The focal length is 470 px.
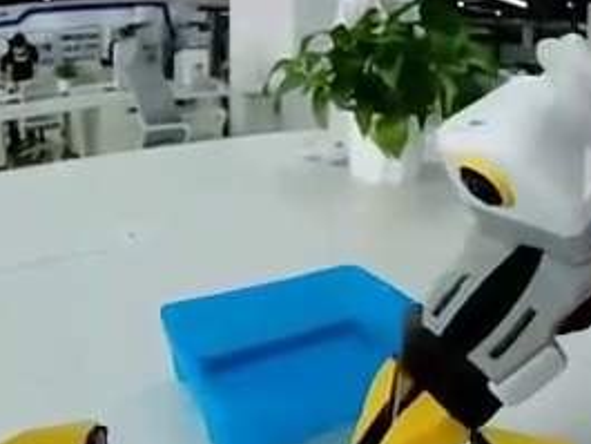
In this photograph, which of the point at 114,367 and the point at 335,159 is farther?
the point at 335,159

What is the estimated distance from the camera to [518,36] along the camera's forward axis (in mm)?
4463

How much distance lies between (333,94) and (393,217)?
235 millimetres

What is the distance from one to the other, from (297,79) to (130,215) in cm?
35.6

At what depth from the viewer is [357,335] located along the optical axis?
382 mm

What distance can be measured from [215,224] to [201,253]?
0.325 feet

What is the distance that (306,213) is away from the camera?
67.9 centimetres

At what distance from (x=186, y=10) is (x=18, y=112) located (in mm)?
2891

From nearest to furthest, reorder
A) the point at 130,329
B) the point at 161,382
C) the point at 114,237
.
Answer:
the point at 161,382 → the point at 130,329 → the point at 114,237

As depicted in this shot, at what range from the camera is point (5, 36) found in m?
4.102

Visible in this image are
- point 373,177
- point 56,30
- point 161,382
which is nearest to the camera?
point 161,382

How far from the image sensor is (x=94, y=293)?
0.444 m

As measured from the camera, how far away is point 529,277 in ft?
0.628

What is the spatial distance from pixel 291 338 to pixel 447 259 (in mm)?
242

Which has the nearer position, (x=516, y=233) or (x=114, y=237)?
(x=516, y=233)

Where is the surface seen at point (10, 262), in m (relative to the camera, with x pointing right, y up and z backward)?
(-0.347, -0.052, -0.496)

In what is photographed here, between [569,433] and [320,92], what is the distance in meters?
0.663

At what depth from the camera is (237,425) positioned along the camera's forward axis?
23.7 centimetres

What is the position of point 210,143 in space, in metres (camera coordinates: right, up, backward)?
(-0.215, 0.197, -1.172)

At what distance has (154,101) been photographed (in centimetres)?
249.6

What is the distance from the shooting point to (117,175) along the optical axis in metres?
0.887

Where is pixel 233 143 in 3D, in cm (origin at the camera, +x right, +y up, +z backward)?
(-15.8, 19.7, -117.5)

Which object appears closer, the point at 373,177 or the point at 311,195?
the point at 311,195
